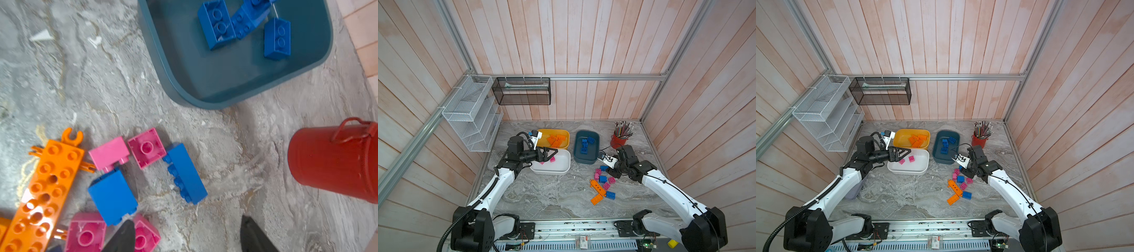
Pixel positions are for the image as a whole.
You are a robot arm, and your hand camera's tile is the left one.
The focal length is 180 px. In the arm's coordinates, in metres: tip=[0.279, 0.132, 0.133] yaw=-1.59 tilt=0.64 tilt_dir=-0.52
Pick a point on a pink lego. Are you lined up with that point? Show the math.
Pink lego: at (145, 239)
Where the gripper would land, going straight down: (148, 183)
Error right in the image ~ -0.005 m
Error up in the image ~ -0.049 m
Image right, in the arm's axes = (cos(yaw), sin(yaw)) = (cos(-1.59), sin(-1.59)) = (-0.019, -1.000)
Image up, in the arm's axes = (-sin(yaw), cos(yaw)) = (1.000, -0.019)
Move = error right * image right + error up * image up = -0.005 * (-0.019, -1.000) + (-0.049) * (1.000, -0.019) = (-0.049, 0.006) m
Target = tip + move = (0.279, 0.132) + (-0.049, 0.006) = (0.230, 0.138) m
Distance to move = sqrt((-0.049)**2 + 0.006**2) = 0.049 m
Lined up (within 0.02 m)? 0.049 >= 0.02, so no
